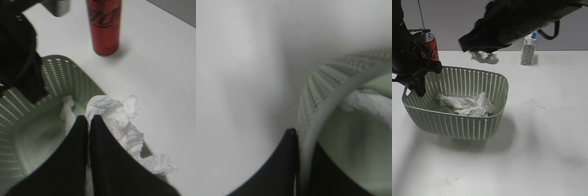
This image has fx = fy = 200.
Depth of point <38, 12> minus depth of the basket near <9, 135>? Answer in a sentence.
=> The gap is 0.114 meters.
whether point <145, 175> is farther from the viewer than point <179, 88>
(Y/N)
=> N
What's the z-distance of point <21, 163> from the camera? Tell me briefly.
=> About 0.314 meters.
